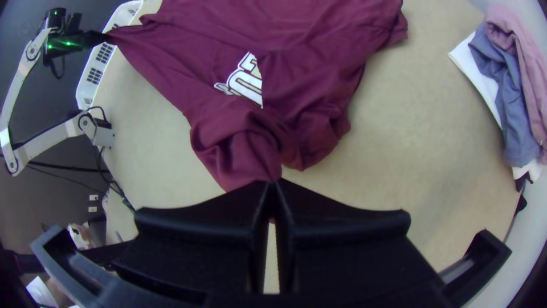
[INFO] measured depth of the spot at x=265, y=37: 0.292 m
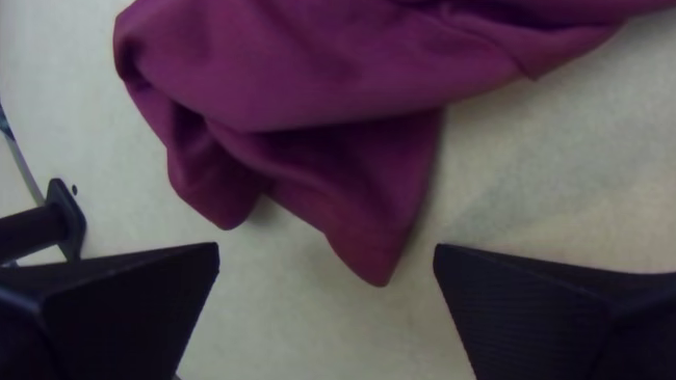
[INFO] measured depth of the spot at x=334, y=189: 0.106 m
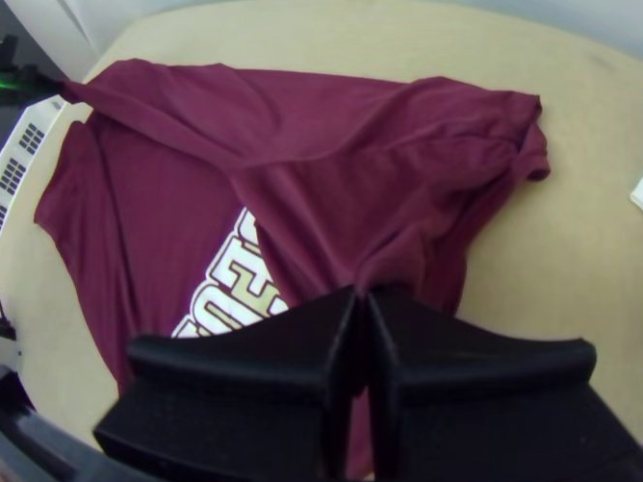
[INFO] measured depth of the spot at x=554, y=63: 0.236 m
